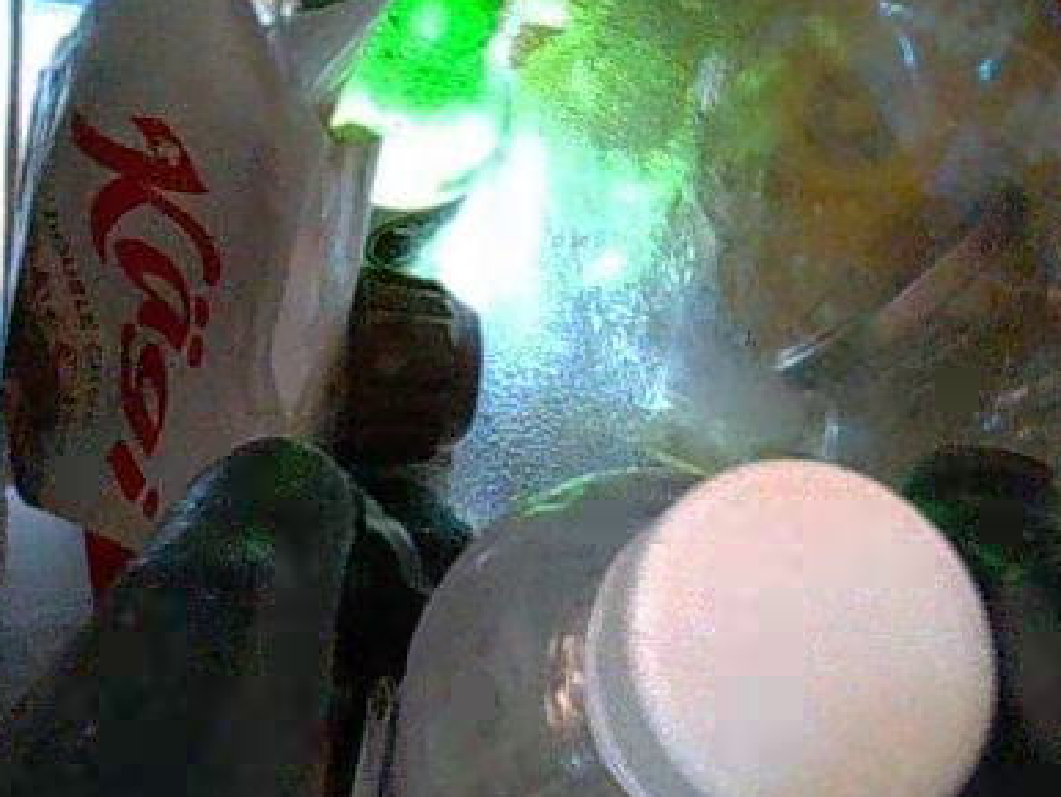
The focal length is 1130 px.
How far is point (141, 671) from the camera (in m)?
0.066
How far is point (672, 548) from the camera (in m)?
0.076
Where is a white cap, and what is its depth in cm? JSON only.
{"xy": [793, 674], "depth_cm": 7.4}
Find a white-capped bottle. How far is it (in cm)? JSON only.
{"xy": [688, 696], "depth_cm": 7.3}
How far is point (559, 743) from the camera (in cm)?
8.8
